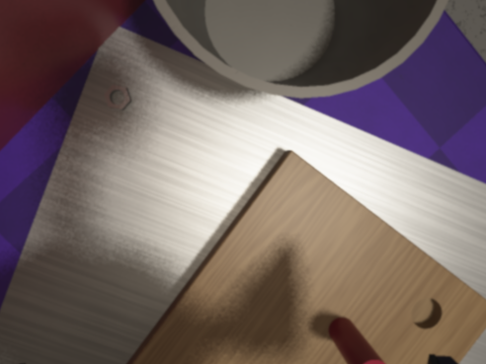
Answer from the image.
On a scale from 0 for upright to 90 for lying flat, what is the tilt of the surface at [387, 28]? 8 degrees
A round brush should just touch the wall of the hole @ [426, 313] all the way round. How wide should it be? 0.014m
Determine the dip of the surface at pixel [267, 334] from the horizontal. 0 degrees
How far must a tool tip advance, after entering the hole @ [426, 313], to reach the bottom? 0.008m
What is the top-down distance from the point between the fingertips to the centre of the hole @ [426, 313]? 0.092m
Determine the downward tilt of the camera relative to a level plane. 86 degrees
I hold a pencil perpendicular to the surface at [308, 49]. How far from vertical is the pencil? 0 degrees
